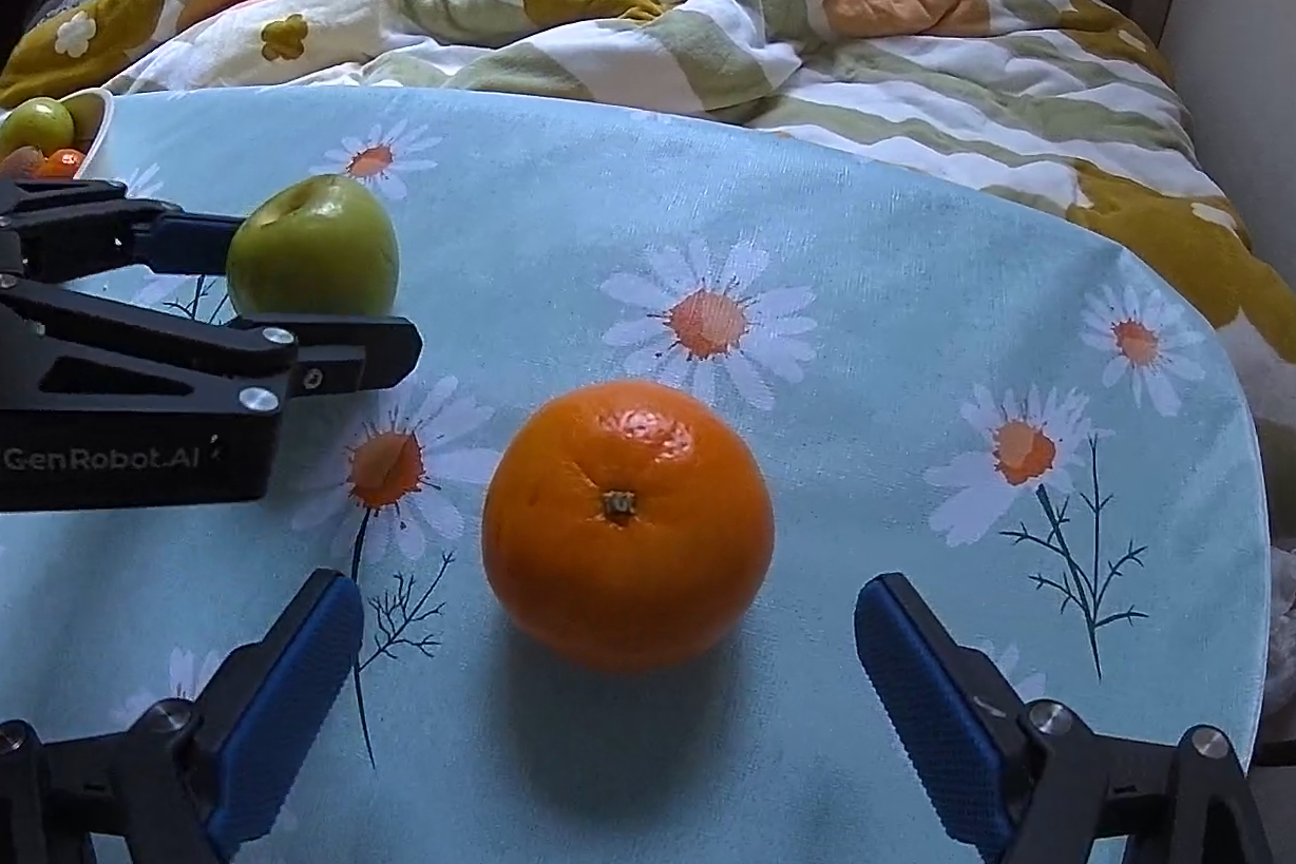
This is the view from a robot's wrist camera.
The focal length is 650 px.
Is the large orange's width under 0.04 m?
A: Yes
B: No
B
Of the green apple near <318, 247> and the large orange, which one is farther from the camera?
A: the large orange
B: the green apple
B
